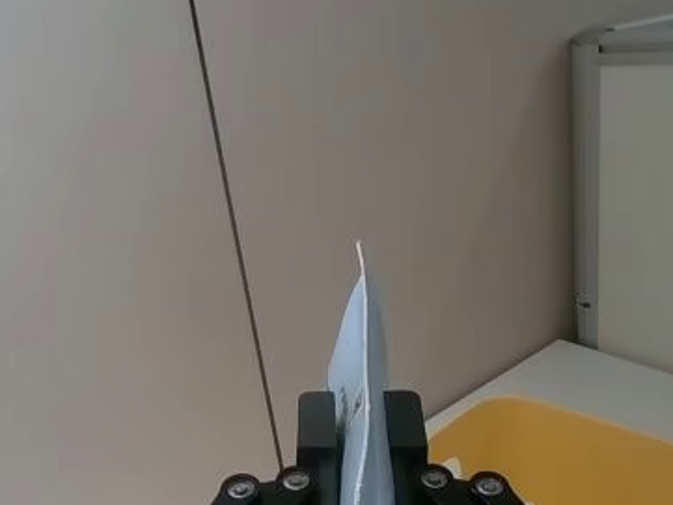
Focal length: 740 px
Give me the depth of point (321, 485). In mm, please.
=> Point (321, 485) sits about 148 millimetres away.
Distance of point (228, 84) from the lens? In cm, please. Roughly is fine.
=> Point (228, 84) sits about 54 centimetres away.
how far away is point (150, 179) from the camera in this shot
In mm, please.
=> Around 513 millimetres.
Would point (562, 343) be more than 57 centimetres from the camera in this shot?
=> Yes
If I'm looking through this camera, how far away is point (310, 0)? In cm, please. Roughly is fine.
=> 57 centimetres or so.
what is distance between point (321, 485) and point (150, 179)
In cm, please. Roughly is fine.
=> The distance is about 40 centimetres.
